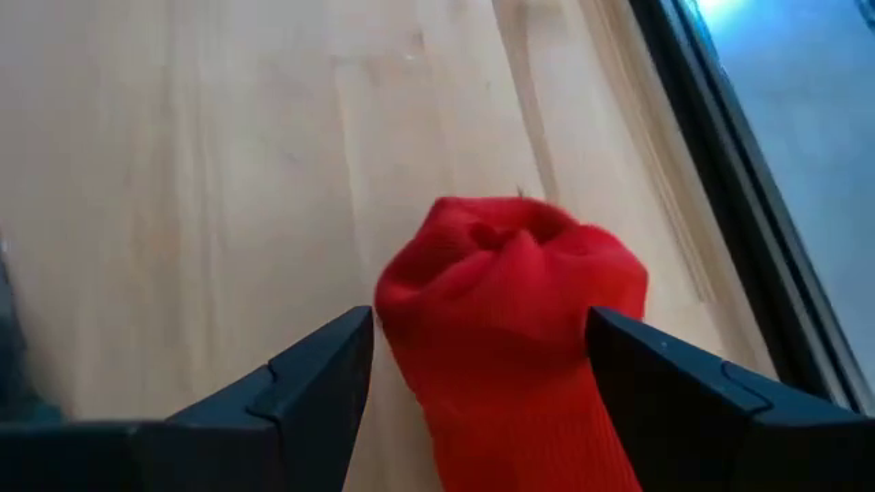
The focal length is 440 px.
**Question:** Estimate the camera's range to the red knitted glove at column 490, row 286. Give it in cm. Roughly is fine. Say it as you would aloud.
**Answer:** Ten centimetres

